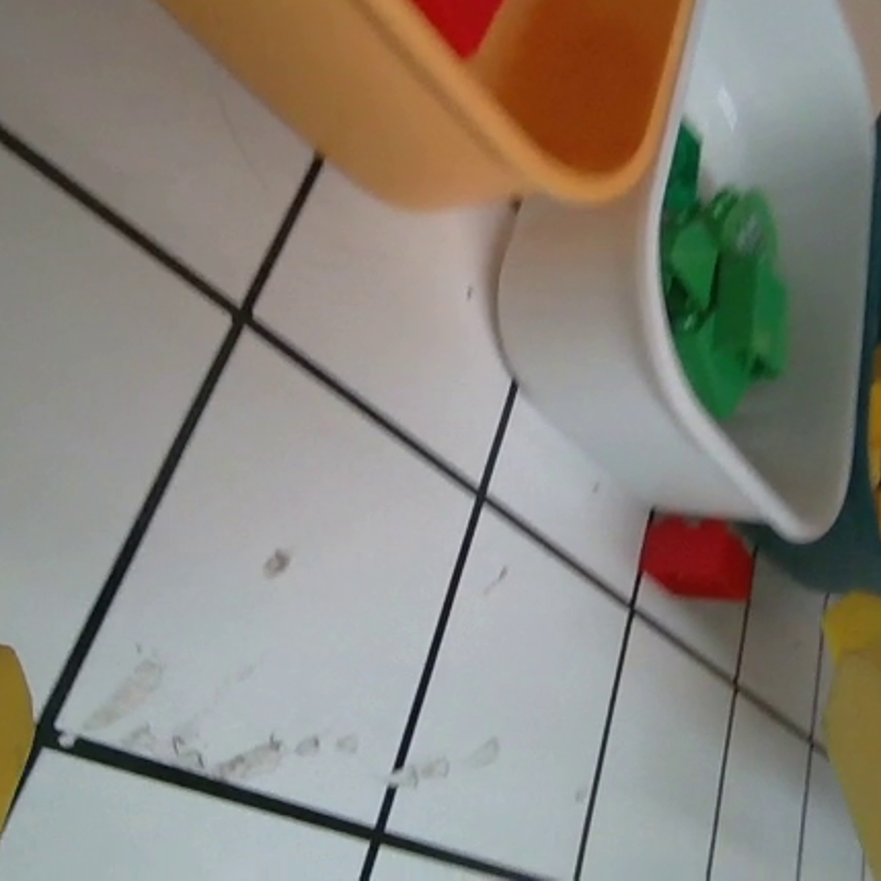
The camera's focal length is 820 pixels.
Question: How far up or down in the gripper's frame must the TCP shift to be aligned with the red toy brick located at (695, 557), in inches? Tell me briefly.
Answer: Move the gripper 4.8 inches down.

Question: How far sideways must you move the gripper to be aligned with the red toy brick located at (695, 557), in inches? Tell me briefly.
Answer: Something like 4.1 inches to the right.

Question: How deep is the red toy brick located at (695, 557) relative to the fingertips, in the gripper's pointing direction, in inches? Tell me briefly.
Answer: 7.2 inches more.

